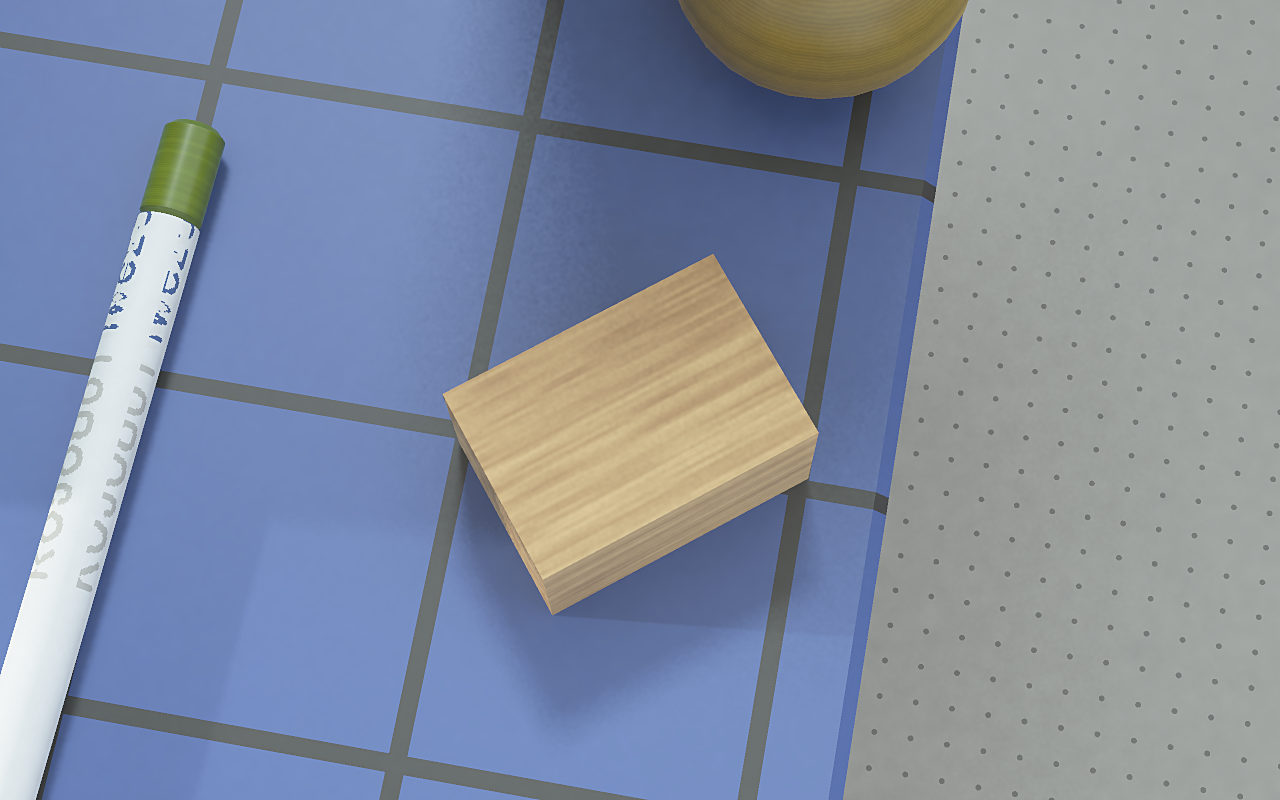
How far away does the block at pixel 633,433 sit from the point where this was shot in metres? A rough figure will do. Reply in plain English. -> The block at pixel 633,433 sits about 0.28 metres away.
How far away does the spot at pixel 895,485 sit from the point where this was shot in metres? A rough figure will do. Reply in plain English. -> The spot at pixel 895,485 sits about 1.24 metres away.
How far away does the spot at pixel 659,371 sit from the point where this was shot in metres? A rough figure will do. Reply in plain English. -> The spot at pixel 659,371 sits about 0.29 metres away.
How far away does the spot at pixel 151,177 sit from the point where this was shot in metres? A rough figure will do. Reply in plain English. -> The spot at pixel 151,177 sits about 0.31 metres away.
